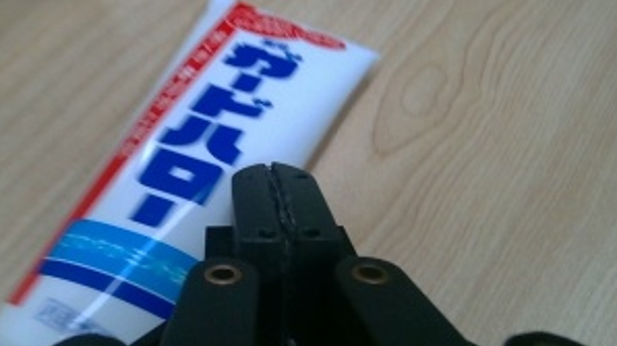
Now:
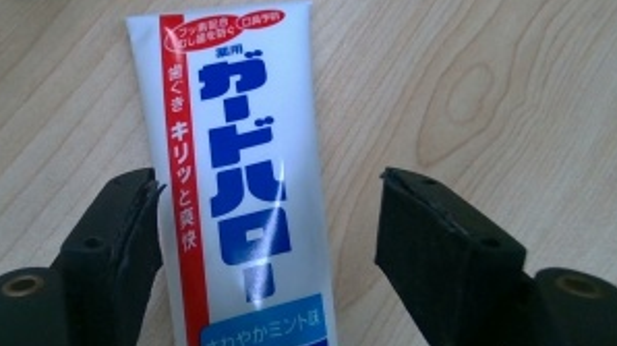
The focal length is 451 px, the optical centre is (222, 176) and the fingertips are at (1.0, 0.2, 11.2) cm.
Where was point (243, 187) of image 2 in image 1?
[202, 136]
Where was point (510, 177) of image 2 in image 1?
[472, 166]
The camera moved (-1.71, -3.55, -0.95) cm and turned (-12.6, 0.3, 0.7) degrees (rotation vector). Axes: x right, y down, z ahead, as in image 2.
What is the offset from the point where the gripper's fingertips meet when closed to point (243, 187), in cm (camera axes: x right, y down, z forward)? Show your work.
Match in image 1: (202, 136)
Lens distortion: small
Corrected for the turn = (202, 136) rotated by (12.6, -0.3, -0.7) degrees = (198, 33)
Disparity in y = 33 - 187 = -154 px
Pixels from centre = 33 - 176 = -143 px
Depth = (focal length × move down - pixels from centre × move ahead) / disparity = (451 × (-3.55) - (-143) × (-0.95)) / (-154) = (-1601.05 - 135.85) / (-154) = -1736.9 / (-154) = 11.3 cm
Right of the camera = (x - centre x) × depth / focal length = (243 - 222) × 11.3 / 451 = 0.5 cm
Down from the camera = (y - centre y) × depth / focal length = (187 - 176) × 11.3 / 451 = 0.3 cm
Offset = (right, down, depth) - fingertips = (0.5, 0.3, 11.3) - (1.0, 0.2, 11.2) = (-0.5, 0.1, 0.1) cm
Between the fingers? yes
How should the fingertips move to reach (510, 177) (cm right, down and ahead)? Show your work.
Match in image 1: (472, 166)
Lens distortion: small
Corrected for the turn = (472, 166) rotated by (12.6, -0.3, -0.7) degrees = (476, 62)
Disparity in y = 62 - 177 = -115 px
Pixels from centre = 62 - 176 = -114 px
Depth = (focal length × move down - pixels from centre × move ahead) / disparity = (451 × (-3.55) - (-114) × (-0.95)) / (-115) = (-1601.05 - 108.3) / (-115) = -1709.35 / (-115) = 14.9 cm
Right of the camera = (x - centre x) × depth / focal length = (510 - 222) × 14.9 / 451 = 9.5 cm
Down from the camera = (y - centre y) × depth / focal length = (177 - 176) × 14.9 / 451 = 0.0 cm
Offset = (right, down, depth) - fingertips = (9.5, 0.0, 14.9) - (1.0, 0.2, 11.2) = (8.5, -0.2, 3.7) cm
Between the fingers? no
